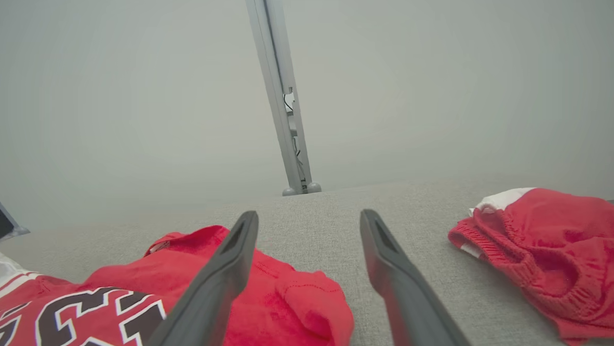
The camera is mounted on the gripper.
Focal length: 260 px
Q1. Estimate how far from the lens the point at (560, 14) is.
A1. Roughly 0.544 metres from the viewpoint.

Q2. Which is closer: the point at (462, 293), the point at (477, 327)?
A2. The point at (477, 327) is closest.

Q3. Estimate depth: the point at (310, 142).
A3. Roughly 0.693 metres from the viewpoint.

